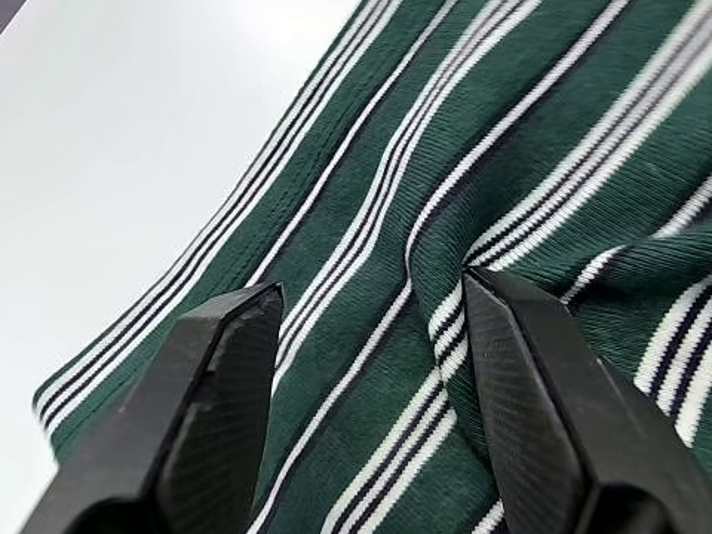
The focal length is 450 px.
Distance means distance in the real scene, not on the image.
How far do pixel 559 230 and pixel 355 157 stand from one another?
6.5 cm

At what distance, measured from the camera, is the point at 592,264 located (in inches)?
3.33

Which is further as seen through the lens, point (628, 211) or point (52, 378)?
point (52, 378)

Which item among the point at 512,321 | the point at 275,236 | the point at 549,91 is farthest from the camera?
the point at 275,236

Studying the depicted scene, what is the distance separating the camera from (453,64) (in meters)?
0.12

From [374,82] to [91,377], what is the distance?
5.75 inches

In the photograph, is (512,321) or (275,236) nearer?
(512,321)

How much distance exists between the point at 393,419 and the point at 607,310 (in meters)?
0.05

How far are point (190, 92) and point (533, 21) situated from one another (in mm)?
149

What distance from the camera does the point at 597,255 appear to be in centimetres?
8.5

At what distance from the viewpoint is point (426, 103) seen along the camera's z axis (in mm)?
121

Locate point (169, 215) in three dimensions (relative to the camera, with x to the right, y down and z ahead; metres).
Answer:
(-0.075, -0.021, 0.178)

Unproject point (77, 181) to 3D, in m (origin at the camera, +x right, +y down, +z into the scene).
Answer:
(-0.141, -0.043, 0.222)

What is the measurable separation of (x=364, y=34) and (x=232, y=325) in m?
0.12

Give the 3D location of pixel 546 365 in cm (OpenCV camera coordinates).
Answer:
(2.6, 1.4, 6.3)

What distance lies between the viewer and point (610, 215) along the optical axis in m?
0.09

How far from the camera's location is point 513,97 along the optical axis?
0.11 metres

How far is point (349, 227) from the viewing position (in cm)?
12.8

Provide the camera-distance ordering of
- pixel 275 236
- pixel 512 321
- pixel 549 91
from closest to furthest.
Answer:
pixel 512 321 < pixel 549 91 < pixel 275 236

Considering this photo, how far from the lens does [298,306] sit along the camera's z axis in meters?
0.13

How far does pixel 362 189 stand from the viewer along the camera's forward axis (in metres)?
0.13

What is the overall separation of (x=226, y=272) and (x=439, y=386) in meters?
0.09

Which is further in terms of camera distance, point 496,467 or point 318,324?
point 318,324
